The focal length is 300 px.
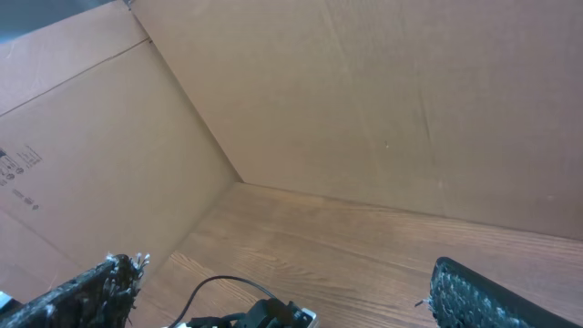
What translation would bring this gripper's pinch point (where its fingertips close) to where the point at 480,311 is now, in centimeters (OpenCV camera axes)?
(4.7, 0.2, -2.3)

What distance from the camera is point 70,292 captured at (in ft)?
0.217

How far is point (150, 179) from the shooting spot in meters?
1.078

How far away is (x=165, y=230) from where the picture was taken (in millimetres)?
1131

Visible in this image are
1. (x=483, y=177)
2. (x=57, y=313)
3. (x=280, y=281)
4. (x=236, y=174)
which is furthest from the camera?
(x=236, y=174)

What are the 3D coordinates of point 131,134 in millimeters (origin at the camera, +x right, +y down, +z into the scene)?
(-545, -97, 1019)

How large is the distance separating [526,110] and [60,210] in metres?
1.178

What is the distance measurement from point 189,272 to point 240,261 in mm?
211

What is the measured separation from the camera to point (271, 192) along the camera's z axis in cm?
115.7

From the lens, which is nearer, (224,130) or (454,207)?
(454,207)

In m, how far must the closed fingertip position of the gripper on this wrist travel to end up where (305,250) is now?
0.800

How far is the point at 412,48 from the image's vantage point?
509mm

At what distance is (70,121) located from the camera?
0.894 metres

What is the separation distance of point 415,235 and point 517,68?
441 mm

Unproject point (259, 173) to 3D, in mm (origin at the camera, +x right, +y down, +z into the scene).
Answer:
(-118, 44, 1170)

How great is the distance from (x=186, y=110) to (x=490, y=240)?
105.2cm

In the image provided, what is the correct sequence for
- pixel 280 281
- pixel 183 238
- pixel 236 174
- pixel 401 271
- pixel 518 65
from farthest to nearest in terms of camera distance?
pixel 236 174 → pixel 183 238 → pixel 280 281 → pixel 401 271 → pixel 518 65

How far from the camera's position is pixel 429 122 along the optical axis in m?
0.590

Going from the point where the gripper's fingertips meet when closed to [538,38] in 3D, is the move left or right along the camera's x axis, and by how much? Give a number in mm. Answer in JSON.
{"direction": "right", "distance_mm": 345}

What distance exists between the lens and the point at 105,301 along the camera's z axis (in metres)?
0.074

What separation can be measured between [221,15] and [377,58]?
39.5cm

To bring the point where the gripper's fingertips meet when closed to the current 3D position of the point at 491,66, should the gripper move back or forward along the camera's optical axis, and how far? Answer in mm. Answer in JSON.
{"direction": "forward", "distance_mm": 364}

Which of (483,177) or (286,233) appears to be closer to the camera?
(483,177)

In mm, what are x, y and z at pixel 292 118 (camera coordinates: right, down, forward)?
(11, -121, 823)

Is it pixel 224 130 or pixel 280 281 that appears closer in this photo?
pixel 280 281

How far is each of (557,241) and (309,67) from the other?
62.4 cm

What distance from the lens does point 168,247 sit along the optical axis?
1144 millimetres
